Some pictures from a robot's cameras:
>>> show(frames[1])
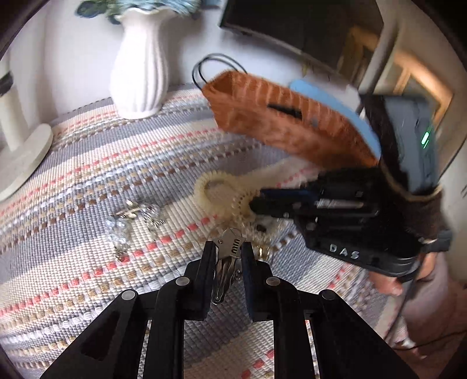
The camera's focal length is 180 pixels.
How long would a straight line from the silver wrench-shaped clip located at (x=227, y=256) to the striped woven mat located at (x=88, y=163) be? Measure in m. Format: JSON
{"result_m": 0.190}
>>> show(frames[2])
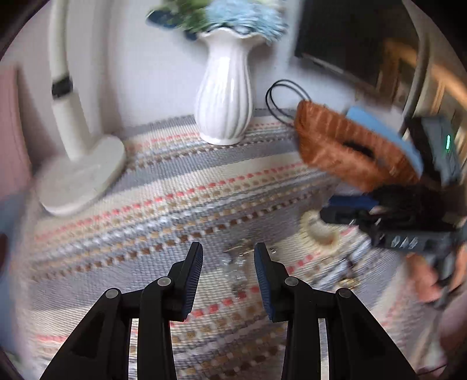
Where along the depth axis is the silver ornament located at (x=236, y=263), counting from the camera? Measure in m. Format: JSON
{"result_m": 0.153}
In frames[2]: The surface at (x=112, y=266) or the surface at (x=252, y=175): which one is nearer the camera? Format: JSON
{"result": "surface at (x=112, y=266)"}
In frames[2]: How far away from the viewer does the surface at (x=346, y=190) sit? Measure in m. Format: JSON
{"result_m": 0.238}
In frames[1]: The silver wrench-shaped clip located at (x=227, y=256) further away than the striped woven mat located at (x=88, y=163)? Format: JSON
{"result": false}
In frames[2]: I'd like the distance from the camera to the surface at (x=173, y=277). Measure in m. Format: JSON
{"result_m": 0.081}
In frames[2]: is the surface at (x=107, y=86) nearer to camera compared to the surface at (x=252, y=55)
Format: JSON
{"result": true}
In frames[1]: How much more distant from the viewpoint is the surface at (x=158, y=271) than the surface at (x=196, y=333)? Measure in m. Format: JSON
{"result_m": 0.022}
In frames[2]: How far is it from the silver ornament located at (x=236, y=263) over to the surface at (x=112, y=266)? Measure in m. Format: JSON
{"result_m": 0.116}
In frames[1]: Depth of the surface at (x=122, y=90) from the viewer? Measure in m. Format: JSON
{"result_m": 0.184}
